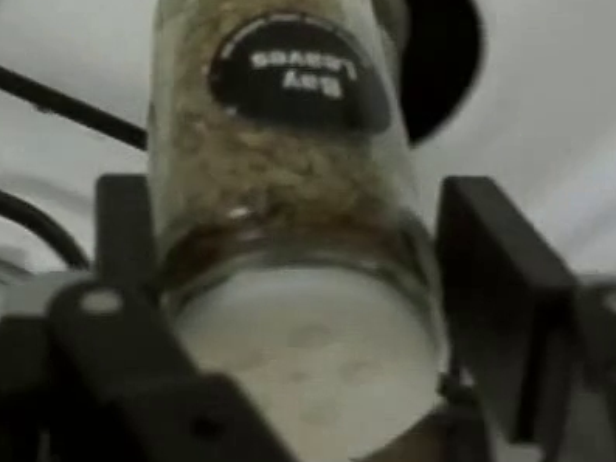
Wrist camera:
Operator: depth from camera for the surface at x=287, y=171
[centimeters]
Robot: 17.0cm.
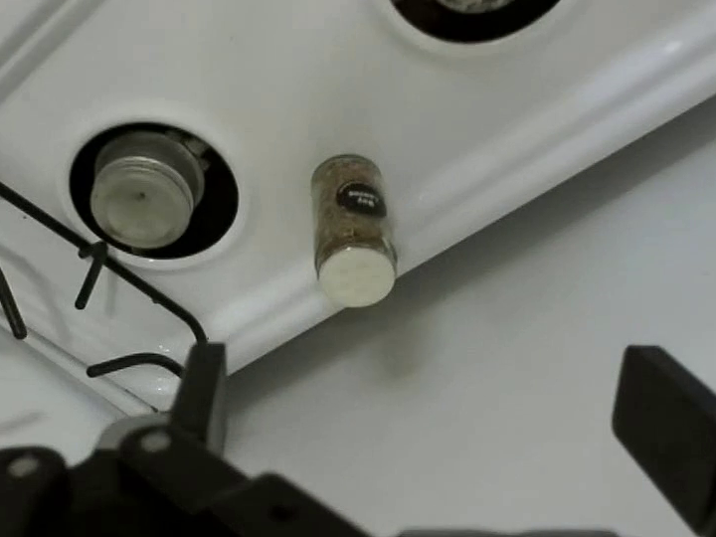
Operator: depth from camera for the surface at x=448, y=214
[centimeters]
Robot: 45.2cm.
